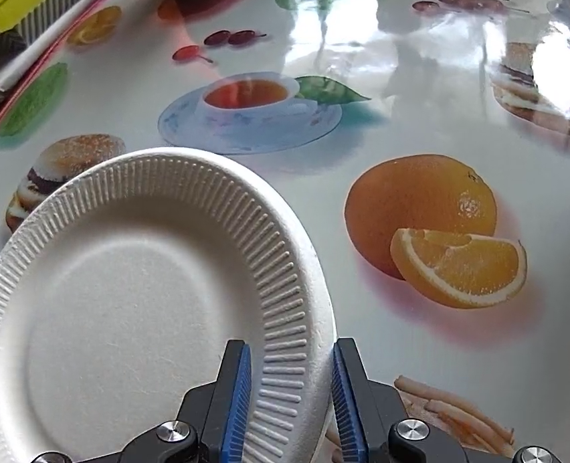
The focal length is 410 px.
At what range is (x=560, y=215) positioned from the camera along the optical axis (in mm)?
149

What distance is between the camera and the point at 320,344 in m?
0.120

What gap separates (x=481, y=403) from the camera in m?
0.121

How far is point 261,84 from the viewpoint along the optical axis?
0.232m

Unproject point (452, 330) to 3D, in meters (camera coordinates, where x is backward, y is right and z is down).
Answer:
(-0.137, 0.060, 0.035)

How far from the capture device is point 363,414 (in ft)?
0.276

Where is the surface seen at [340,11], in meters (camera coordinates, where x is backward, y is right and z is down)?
(-0.260, 0.039, -0.155)

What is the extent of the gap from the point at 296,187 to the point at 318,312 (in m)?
0.076

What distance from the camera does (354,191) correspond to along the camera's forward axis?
0.177 meters

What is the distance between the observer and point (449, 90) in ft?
0.651

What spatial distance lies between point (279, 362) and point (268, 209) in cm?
5.2

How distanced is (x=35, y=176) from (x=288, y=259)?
0.687 ft

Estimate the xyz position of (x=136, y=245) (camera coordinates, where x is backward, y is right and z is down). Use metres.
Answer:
(-0.168, -0.063, 0.006)

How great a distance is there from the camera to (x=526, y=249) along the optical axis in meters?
0.146

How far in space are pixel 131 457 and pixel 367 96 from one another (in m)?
0.195

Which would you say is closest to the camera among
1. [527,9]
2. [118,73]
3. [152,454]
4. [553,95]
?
[152,454]

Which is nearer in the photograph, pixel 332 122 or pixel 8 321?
pixel 8 321

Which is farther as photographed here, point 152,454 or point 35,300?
point 35,300

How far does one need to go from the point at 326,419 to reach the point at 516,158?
0.141m

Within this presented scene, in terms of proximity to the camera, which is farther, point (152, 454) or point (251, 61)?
point (251, 61)

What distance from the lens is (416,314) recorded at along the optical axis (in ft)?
0.471

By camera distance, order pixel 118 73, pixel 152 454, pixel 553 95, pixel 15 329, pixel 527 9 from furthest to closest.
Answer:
1. pixel 118 73
2. pixel 527 9
3. pixel 553 95
4. pixel 15 329
5. pixel 152 454

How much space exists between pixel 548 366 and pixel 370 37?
0.210 meters
